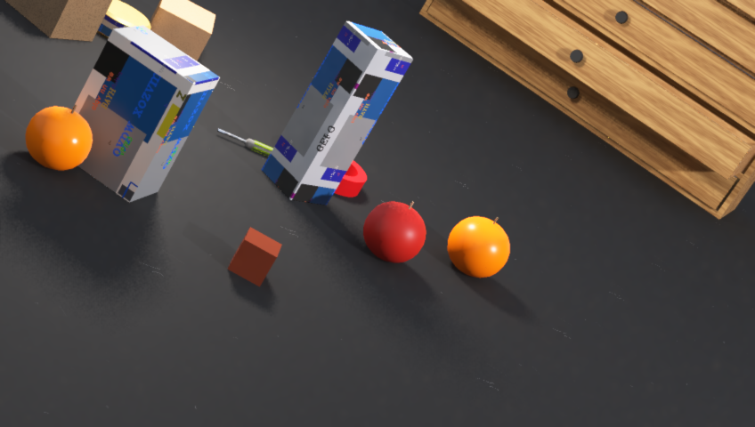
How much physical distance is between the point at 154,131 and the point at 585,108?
175.1 cm

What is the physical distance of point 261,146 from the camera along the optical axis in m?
1.834

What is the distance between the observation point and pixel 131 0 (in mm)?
2128

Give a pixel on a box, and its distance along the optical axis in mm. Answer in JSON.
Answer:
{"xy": [183, 26], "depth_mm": 1978}

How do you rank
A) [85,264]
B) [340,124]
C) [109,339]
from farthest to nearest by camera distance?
1. [340,124]
2. [85,264]
3. [109,339]

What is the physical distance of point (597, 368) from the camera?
1.811m

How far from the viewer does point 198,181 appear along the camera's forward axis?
1646 mm

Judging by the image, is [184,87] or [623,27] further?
[623,27]

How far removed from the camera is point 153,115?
4.811 ft

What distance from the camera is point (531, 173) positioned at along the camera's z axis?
98.26 inches

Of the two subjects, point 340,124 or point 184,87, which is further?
point 340,124

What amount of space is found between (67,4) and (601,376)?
836 millimetres

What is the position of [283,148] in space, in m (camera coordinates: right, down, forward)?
(-0.119, -0.083, 1.768)

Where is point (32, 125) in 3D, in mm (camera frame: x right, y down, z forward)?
(-356, -91, 1438)

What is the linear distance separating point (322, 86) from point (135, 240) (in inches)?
15.87

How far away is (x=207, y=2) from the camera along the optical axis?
2347 millimetres

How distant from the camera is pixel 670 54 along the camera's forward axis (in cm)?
298.3

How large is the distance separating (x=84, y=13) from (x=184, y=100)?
437 mm
